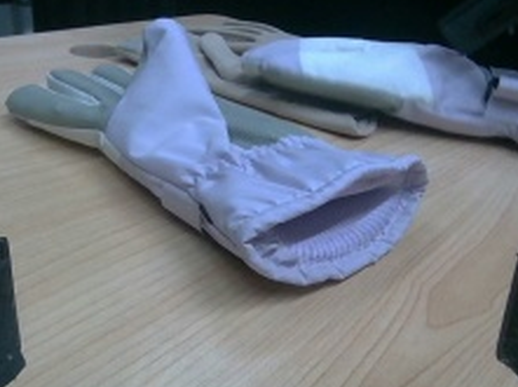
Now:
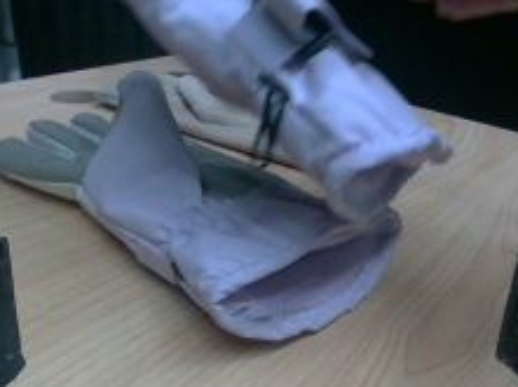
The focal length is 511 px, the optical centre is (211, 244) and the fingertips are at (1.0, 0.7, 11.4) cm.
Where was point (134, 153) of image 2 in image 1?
[160, 100]
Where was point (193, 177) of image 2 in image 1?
[220, 124]
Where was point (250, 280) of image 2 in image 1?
[281, 219]
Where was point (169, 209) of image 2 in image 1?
[196, 155]
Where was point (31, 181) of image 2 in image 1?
[52, 127]
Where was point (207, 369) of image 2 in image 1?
[230, 312]
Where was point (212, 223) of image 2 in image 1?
[240, 168]
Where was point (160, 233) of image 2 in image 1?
[187, 177]
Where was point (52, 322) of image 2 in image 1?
[75, 262]
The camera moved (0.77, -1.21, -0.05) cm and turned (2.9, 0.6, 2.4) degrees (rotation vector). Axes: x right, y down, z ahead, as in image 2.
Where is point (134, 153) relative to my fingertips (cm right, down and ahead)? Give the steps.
Match in image 1: (160, 100)
Lens distortion: small
Corrected for the turn = (160, 100) rotated by (-2.9, -0.6, -2.4) degrees = (150, 130)
Disparity in y = 130 - 153 = -23 px
Pixels from centre = 130 - 244 = -114 px
Depth = (focal length · move down - pixels from centre · move ahead) / disparity = (511 · (-1.21) - (-114) · (-0.05)) / (-23) = (-618.31 - 5.7) / (-23) = -624.01 / (-23) = 27.1 cm
Right of the camera = (x - centre x) · depth / focal length = (134 - 211) · 27.1 / 511 = -4.1 cm
Down from the camera = (y - centre y) · depth / focal length = (153 - 244) · 27.1 / 511 = -4.8 cm
From the fingertips = (right, down, depth) - fingertips = (-4.1, -4.8, 27.1) - (1.0, 0.7, 11.4) = (-5.1, -5.5, 15.7) cm
Between the fingers? no
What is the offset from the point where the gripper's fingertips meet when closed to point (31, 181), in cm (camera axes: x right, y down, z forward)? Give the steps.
Match in image 1: (52, 127)
Lens distortion: small
Corrected for the turn = (52, 127) rotated by (-2.9, -0.6, -2.4) degrees = (44, 160)
Disparity in y = 160 - 181 = -21 px
Pixels from centre = 160 - 244 = -84 px
Depth = (focal length · move down - pixels from centre · move ahead) / disparity = (511 · (-1.21) - (-84) · (-0.05)) / (-21) = (-618.31 - 4.2) / (-21) = -622.51 / (-21) = 29.6 cm
Right of the camera = (x - centre x) · depth / focal length = (31 - 211) · 29.6 / 511 = -10.4 cm
Down from the camera = (y - centre y) · depth / focal length = (181 - 244) · 29.6 / 511 = -3.6 cm
From the fingertips = (right, down, depth) - fingertips = (-10.4, -3.6, 29.6) - (1.0, 0.7, 11.4) = (-11.4, -4.3, 18.2) cm
Between the fingers? no
